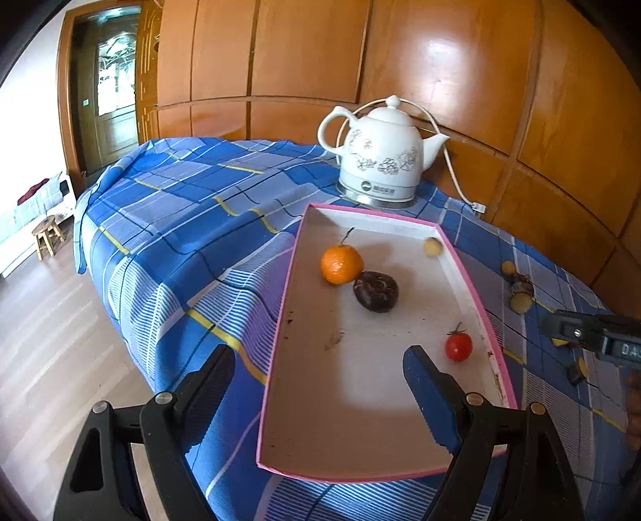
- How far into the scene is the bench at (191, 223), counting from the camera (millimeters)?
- 302 mm
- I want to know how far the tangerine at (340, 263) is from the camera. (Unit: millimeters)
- 228 mm
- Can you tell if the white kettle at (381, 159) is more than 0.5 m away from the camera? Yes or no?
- no
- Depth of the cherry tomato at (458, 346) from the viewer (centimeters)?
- 17.5 cm
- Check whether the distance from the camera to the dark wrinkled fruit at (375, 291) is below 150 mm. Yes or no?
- no
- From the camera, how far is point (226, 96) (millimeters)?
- 695 mm
